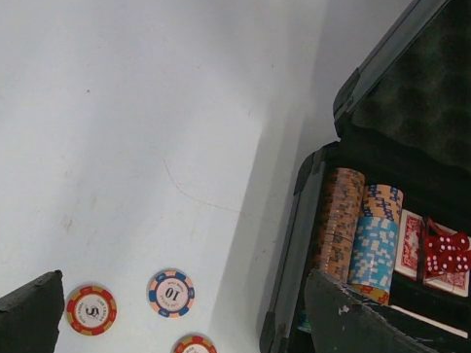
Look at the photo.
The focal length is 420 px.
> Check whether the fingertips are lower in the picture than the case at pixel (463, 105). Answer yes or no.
yes
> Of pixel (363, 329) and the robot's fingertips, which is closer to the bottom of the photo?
pixel (363, 329)
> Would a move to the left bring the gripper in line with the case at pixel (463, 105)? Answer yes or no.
no
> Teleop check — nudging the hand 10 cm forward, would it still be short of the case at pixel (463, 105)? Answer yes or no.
yes
